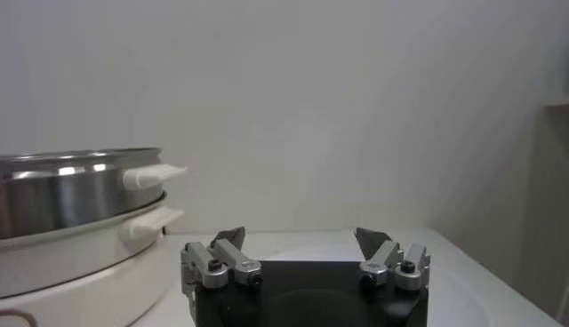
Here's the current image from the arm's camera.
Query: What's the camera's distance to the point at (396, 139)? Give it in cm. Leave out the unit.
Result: 66.5
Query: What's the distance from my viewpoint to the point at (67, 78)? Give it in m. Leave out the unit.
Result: 0.696
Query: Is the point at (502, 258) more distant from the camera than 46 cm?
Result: Yes.
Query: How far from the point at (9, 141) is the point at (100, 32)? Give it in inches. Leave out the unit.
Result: 14.3
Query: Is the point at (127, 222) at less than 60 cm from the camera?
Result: Yes.
